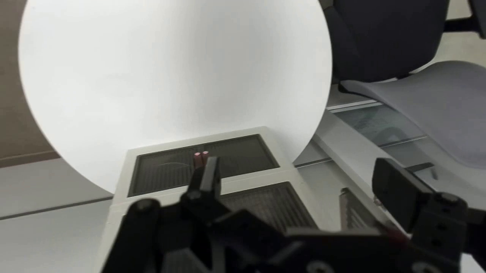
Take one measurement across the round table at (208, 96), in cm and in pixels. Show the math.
Physical size: about 86.4 cm
Opposite edges: (26, 96), (327, 96)
Size in pixels = 327 - 26 = 301 px
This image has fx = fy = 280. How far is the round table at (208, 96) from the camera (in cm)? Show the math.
Distance from the camera = focal length * physical size / size in pixels = 280 * 86.4 / 301 = 80.4 cm
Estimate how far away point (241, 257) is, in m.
0.089
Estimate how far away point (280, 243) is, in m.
0.085
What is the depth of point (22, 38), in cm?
66.6
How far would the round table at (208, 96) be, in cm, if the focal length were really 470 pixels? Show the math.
Distance from the camera = focal length * physical size / size in pixels = 470 * 86.4 / 301 = 134.9 cm
